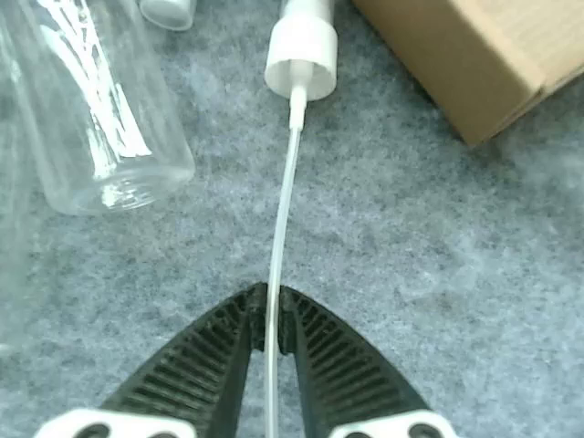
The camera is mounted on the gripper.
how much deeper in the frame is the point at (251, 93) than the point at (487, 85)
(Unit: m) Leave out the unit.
0.036
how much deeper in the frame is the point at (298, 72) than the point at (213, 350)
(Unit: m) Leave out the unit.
0.030
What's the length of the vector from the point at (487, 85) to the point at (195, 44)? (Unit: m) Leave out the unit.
0.102
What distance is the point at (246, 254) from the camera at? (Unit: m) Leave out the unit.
0.139
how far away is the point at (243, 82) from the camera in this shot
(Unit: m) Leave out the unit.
0.149
